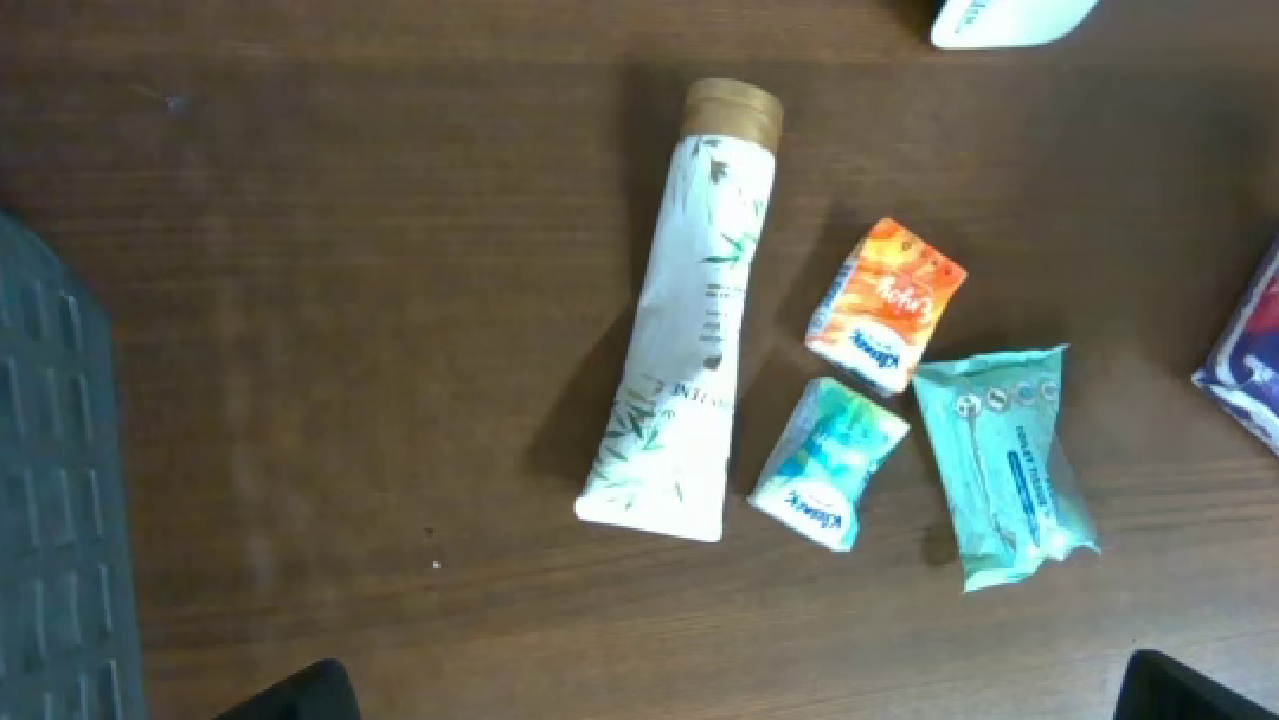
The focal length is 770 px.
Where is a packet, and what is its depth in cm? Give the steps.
Pixel: (986, 394)
Opposite edges: (988, 356), (1025, 578)
Size in the image = sqrt((1025 - 988)**2 + (578 - 356)**2) = 225 px
Physical size ~ 11.5 cm
Depth = focal length * physical size / size in the image = 770 * 11.5 / 225 = 39.4 cm
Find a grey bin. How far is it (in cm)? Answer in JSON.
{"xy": [65, 699], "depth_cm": 26.3}
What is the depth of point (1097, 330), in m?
0.44
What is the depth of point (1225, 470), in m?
0.45
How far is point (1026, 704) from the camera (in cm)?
41.9
